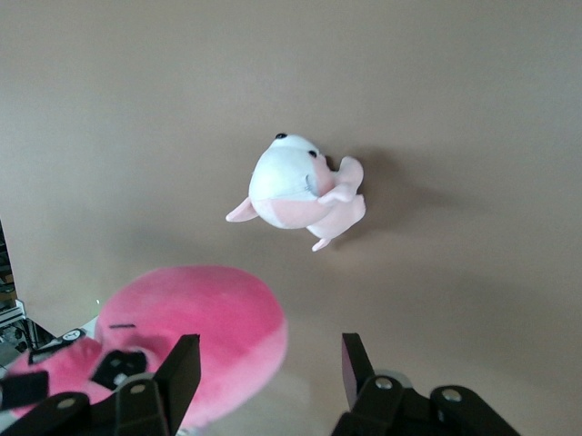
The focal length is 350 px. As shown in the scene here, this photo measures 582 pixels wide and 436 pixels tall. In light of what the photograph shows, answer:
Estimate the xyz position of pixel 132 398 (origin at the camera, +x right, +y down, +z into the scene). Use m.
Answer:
(-0.049, 0.055, 0.106)

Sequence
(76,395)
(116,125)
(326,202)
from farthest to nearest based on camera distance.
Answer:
1. (116,125)
2. (326,202)
3. (76,395)

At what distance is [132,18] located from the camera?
0.68 metres

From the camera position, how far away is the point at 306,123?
0.54 m

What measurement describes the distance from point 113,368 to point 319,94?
0.43m

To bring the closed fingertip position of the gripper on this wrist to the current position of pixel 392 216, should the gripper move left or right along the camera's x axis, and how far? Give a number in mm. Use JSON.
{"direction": "right", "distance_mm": 153}

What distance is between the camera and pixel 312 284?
60.6cm

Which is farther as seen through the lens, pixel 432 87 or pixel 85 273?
pixel 85 273

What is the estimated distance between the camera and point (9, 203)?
1195 millimetres

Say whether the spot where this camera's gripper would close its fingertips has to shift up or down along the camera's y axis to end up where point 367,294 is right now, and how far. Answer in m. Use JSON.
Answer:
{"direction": "down", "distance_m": 0.059}

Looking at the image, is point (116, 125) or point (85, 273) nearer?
point (116, 125)

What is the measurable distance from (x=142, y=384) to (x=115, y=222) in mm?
866

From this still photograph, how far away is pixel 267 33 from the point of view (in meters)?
0.54

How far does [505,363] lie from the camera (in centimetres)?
47.1

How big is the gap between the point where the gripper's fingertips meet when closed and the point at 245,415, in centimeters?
74.5

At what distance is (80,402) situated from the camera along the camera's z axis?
0.10 m

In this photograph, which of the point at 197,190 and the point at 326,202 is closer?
the point at 326,202

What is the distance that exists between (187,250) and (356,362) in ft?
2.22

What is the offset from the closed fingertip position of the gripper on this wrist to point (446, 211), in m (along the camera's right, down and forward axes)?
(0.214, -0.071, 0.300)

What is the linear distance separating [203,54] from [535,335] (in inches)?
25.95

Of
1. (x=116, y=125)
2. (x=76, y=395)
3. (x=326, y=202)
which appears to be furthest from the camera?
(x=116, y=125)

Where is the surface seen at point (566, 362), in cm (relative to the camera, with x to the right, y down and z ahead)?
(33.9, 17.8, 43.2)

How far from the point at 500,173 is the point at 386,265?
0.20 metres

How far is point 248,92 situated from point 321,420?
2.029 ft

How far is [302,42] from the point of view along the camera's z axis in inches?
20.14

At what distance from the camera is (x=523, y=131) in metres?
0.40

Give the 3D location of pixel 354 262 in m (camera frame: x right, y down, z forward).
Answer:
(0.096, 0.067, 0.554)
